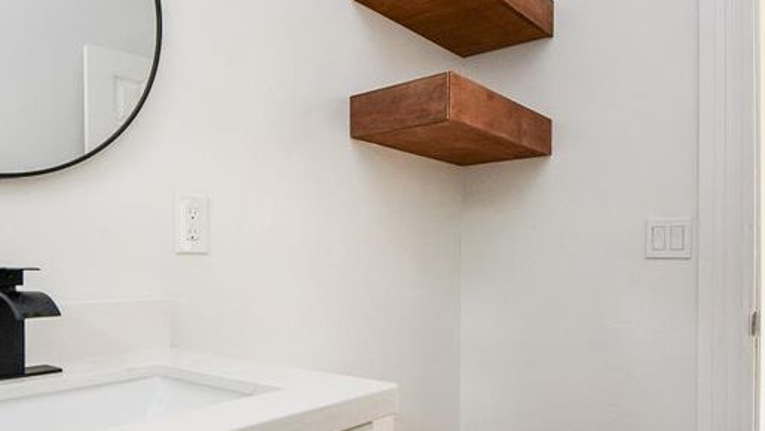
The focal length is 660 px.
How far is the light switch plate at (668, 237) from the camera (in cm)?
172.3
